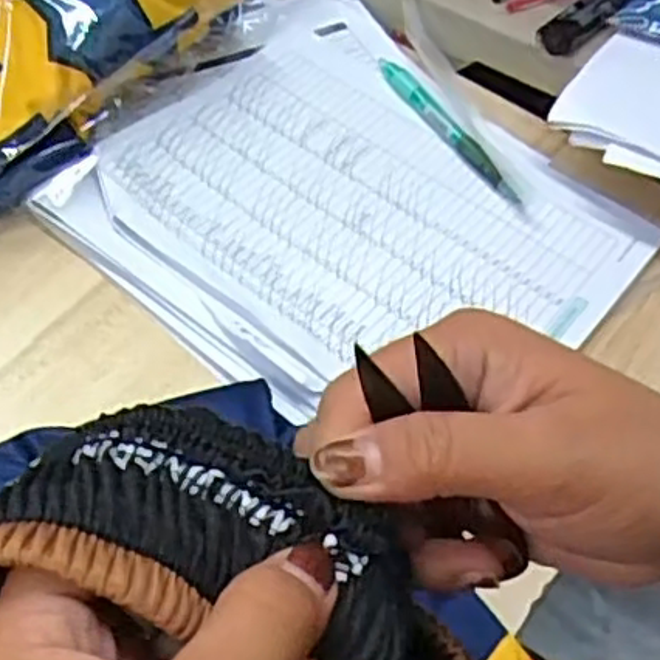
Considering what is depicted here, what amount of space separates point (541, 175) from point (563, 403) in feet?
1.201

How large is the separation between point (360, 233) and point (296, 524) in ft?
1.056

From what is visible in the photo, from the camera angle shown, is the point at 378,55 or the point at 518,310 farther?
the point at 378,55

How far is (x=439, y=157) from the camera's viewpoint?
559 mm

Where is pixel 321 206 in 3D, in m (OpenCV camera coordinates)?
(-0.005, -0.071, 0.521)

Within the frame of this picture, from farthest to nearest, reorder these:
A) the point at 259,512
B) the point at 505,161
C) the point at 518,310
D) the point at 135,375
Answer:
the point at 505,161, the point at 518,310, the point at 135,375, the point at 259,512

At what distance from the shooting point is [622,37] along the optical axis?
57.0 centimetres

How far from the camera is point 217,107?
557 mm

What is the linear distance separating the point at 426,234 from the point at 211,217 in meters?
0.123

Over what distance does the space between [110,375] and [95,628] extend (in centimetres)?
27.1

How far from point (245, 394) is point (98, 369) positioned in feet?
0.259

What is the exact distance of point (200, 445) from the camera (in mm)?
211

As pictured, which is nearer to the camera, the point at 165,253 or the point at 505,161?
the point at 165,253

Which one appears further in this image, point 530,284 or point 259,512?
point 530,284

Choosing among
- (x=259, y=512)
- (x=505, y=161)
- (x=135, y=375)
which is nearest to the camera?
(x=259, y=512)

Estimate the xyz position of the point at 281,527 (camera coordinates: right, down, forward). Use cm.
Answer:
(-1.1, 4.6, 20.5)

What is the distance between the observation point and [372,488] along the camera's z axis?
0.209 meters

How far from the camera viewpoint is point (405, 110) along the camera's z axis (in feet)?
1.893

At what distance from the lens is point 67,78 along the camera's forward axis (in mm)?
481

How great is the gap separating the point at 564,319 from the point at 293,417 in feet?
0.541

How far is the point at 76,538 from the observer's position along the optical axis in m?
0.182

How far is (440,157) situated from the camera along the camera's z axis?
55.9 cm

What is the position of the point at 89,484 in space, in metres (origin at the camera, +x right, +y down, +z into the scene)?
(-0.053, 0.034, 0.194)
